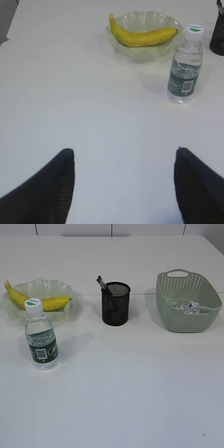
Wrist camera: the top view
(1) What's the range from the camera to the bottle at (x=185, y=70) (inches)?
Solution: About 17.7 in from the camera.
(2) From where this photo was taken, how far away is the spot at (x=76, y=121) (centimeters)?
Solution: Roughly 51.1 cm.
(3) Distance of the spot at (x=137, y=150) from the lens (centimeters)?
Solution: I'd say 45.5 cm.
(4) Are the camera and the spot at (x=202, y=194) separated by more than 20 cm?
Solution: no
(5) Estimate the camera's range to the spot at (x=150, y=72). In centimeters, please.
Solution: Somewhere near 60.1 cm.
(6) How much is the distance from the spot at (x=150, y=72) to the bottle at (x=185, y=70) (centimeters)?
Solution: Somewhere around 15.9 cm.
